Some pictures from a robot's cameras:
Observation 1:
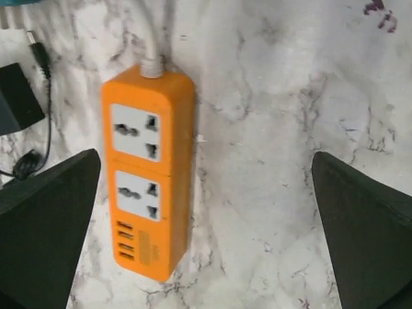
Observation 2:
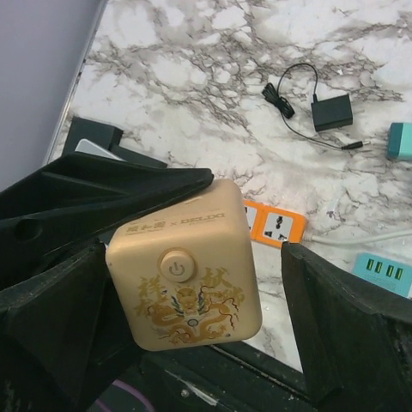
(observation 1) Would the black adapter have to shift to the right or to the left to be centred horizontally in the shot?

right

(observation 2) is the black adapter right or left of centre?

right

